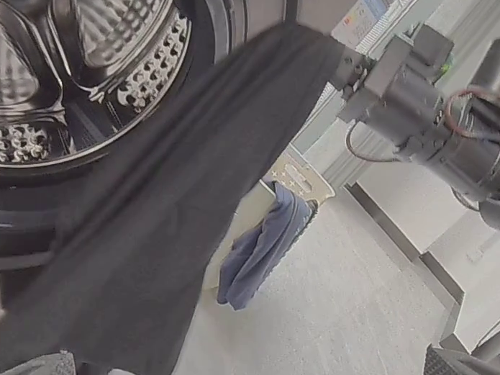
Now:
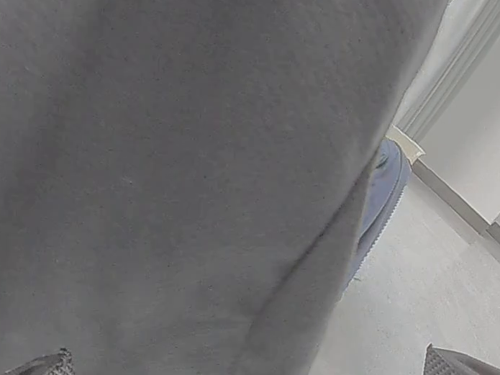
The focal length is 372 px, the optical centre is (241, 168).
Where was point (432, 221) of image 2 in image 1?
[363, 245]
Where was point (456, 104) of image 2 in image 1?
hidden
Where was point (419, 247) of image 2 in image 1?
[343, 270]
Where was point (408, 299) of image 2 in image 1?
[319, 314]
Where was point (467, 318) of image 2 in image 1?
[375, 336]
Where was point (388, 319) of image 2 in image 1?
[294, 329]
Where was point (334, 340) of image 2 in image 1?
[241, 340]
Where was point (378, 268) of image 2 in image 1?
[295, 285]
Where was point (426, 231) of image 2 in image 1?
[353, 255]
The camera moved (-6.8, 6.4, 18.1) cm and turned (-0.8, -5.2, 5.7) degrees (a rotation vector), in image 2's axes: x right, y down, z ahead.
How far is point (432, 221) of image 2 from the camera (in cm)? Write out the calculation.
Same point in image 1: (363, 245)
Lens distortion: too large to triangulate
Depth by eye ≈ 174.9 cm
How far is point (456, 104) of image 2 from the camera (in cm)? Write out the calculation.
Same point in image 1: hidden, so can't triangulate
Depth by eye ≈ 202.6 cm
